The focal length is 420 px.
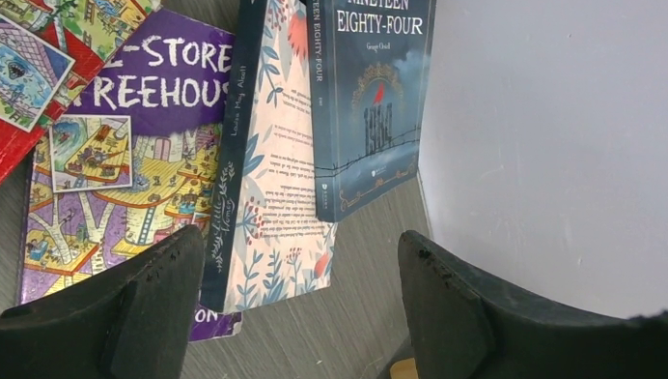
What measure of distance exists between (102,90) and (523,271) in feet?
1.57

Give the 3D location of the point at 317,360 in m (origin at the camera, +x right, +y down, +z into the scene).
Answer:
(-0.017, 0.166, 0.405)

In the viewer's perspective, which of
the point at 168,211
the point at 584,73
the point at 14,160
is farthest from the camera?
the point at 584,73

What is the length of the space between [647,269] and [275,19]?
0.41 meters

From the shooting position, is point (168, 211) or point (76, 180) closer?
point (76, 180)

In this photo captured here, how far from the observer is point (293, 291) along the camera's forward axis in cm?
30.1

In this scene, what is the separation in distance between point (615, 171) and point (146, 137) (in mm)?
376

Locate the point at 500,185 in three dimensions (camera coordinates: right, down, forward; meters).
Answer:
(0.176, -0.005, 0.455)

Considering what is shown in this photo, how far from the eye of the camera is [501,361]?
0.239 feet

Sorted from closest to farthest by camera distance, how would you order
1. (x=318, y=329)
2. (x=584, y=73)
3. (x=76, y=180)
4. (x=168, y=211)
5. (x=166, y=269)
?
(x=166, y=269) < (x=76, y=180) < (x=168, y=211) < (x=584, y=73) < (x=318, y=329)

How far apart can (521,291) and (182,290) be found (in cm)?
9.0

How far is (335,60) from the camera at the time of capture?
28.2cm

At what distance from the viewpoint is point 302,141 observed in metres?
0.29

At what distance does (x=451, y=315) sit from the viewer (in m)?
0.10

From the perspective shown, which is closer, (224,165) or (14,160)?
(14,160)

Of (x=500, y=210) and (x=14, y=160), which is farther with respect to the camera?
(x=500, y=210)

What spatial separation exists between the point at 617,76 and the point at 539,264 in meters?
0.23

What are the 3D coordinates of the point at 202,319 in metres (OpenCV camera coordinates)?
(-0.086, 0.084, 0.266)

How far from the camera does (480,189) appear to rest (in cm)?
47.5

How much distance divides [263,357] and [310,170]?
17.0 cm

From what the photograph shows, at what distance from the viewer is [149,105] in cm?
22.1

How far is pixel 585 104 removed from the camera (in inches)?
13.97

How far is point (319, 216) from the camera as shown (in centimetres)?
31.2
